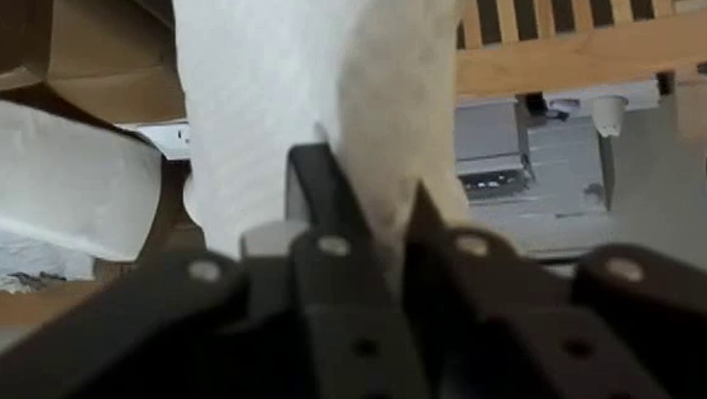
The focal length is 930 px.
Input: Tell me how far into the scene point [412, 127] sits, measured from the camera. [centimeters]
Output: 15
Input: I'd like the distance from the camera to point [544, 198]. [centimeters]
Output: 406
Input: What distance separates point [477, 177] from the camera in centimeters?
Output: 377
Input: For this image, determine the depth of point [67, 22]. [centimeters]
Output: 229
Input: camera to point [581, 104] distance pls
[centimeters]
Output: 379
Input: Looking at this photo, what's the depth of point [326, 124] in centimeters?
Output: 16
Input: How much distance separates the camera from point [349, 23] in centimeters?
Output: 15
